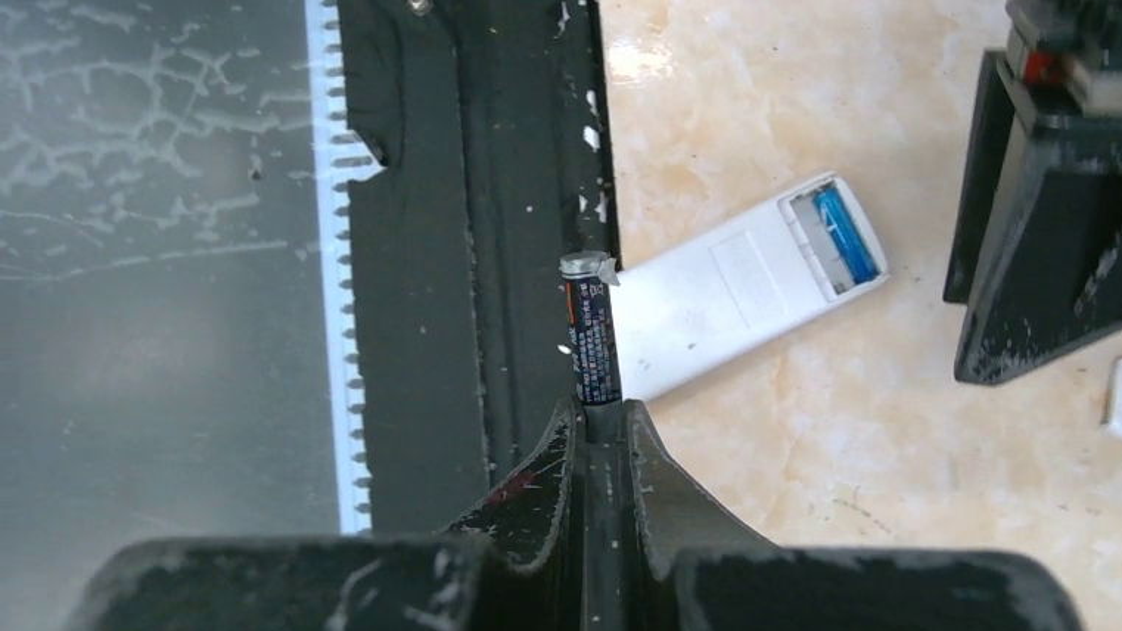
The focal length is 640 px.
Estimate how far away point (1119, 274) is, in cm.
14.7
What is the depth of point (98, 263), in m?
0.281
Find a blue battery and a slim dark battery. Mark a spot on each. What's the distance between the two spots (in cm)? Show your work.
Blue battery: pixel (839, 226), depth ≈ 27.2 cm
Slim dark battery: pixel (587, 267), depth ≈ 13.0 cm
Difference across the image ≈ 10.4 cm
Depth difference = 27.2 - 13.0 = 14.2 cm
Distance = √(difference across the image² + depth difference²) = √(10.4² + 14.2²) = 17.6 cm
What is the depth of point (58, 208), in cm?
28.2
